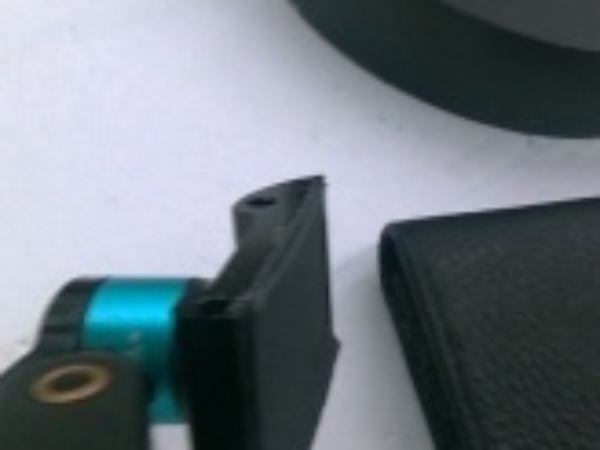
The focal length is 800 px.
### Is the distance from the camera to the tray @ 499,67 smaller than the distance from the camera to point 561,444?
No

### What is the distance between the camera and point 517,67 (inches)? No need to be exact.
I'd estimate 7 inches.

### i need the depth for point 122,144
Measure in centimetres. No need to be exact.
I'd say 18 centimetres.

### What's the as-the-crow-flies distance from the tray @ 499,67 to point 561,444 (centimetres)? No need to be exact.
Just about 9 centimetres.

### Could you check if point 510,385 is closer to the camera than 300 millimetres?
Yes

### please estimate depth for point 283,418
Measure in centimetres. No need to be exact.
About 9 centimetres.

